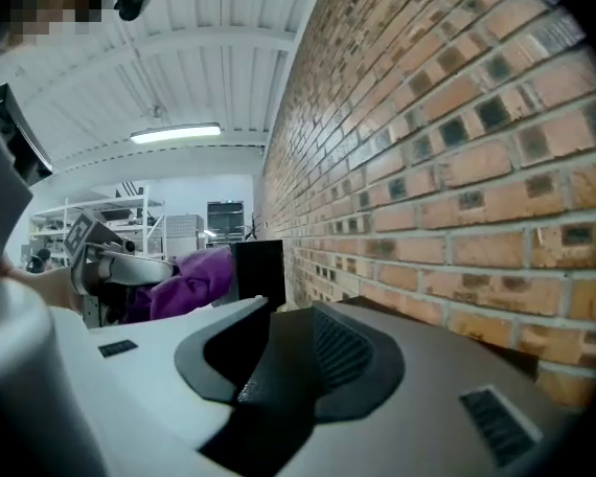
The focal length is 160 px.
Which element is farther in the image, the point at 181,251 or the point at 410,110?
the point at 181,251

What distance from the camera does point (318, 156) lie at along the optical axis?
614mm

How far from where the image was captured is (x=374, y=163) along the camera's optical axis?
339mm

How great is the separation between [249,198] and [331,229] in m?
3.781

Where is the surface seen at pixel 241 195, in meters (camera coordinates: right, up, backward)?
(-1.495, 1.125, -3.854)

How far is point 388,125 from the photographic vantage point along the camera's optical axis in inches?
10.74

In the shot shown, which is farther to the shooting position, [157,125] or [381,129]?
[157,125]

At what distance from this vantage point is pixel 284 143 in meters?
1.121

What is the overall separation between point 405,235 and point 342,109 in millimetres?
439

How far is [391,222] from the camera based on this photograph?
1.049 feet

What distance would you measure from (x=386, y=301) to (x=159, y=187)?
4729 mm

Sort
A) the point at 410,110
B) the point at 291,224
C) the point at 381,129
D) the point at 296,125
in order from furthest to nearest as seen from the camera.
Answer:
the point at 291,224
the point at 296,125
the point at 381,129
the point at 410,110

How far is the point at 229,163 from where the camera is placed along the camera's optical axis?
254.7 cm

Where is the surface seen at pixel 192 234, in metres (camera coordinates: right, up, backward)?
(-2.397, 0.044, -3.178)

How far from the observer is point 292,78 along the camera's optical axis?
0.805 m

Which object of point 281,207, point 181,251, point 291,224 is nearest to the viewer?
point 291,224

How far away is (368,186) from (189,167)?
10.382 feet

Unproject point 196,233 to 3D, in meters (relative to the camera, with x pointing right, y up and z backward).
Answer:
(-2.331, 0.071, -3.206)

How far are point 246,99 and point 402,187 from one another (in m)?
2.195

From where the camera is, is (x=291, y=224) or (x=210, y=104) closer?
(x=291, y=224)

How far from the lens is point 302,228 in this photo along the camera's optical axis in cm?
88.7

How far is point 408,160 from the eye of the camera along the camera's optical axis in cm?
25.3

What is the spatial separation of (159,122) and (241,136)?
4.304 ft
